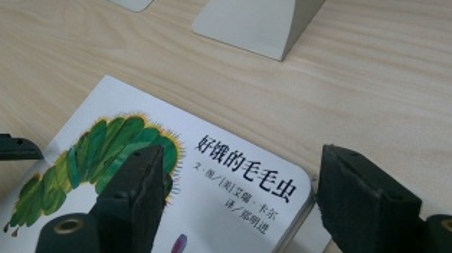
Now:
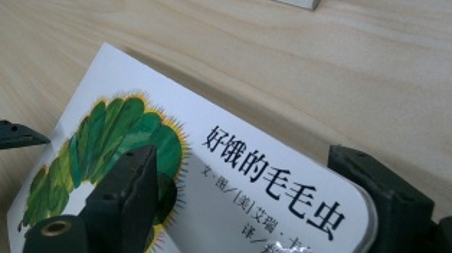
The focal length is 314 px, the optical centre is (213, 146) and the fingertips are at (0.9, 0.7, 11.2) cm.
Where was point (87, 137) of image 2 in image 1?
[87, 148]
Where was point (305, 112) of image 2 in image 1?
[275, 130]
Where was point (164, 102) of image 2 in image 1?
[162, 120]
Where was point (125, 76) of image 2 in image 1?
[127, 101]
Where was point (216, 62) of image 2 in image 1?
[206, 92]
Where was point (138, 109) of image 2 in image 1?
[139, 125]
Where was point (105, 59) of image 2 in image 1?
[107, 86]
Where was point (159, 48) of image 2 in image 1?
[156, 79]
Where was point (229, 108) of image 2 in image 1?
[216, 123]
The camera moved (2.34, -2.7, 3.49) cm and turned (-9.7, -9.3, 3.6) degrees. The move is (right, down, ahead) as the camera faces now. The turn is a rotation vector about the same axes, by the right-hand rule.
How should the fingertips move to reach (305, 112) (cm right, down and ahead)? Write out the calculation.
Match in image 1: (275, 130)
Lens distortion: small
Corrected for the turn = (275, 130) rotated by (9.7, 9.3, -3.6) degrees = (330, 68)
Parallax in y = 68 − 112 = -44 px
Pixels from centre = 68 − 146 = -78 px
Depth = (focal length × move down − pixels from centre × move ahead) / parallax = (314 × (-2.7) − (-78) × 3.49) / (-44) = (-847.8 − (-272.22)) / (-44) = -575.58 / (-44) = 13.1 cm
Right of the camera = (x − centre x) × depth / focal length = (305 − 213) × 13.1 / 314 = 3.8 cm
Down from the camera = (y − centre y) × depth / focal length = (112 − 146) × 13.1 / 314 = -1.4 cm
From the fingertips = (right, down, depth) − fingertips = (3.8, -1.4, 13.1) − (0.9, 0.7, 11.2) = (2.9, -2.1, 1.9) cm
Between the fingers? no
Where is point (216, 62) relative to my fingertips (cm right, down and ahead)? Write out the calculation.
Match in image 1: (206, 92)
Lens distortion: small
Corrected for the turn = (206, 92) rotated by (9.7, 9.3, -3.6) degrees = (253, 33)
Parallax in x = 253 − 216 = 37 px
Pixels from centre = 253 − 213 = 40 px
Depth = (focal length × move right − pixels from centre × move ahead) / parallax = (314 × 2.34 − 40 × 3.49) / 37 = (734.76 − 139.6) / 37 = 595.16 / 37 = 16.1 cm
Right of the camera = (x − centre x) × depth / focal length = (216 − 213) × 16.1 / 314 = 0.2 cm
Down from the camera = (y − centre y) × depth / focal length = (62 − 146) × 16.1 / 314 = -4.3 cm
From the fingertips = (right, down, depth) − fingertips = (0.2, -4.3, 16.1) − (0.9, 0.7, 11.2) = (-0.7, -5.0, 4.9) cm
Between the fingers? no
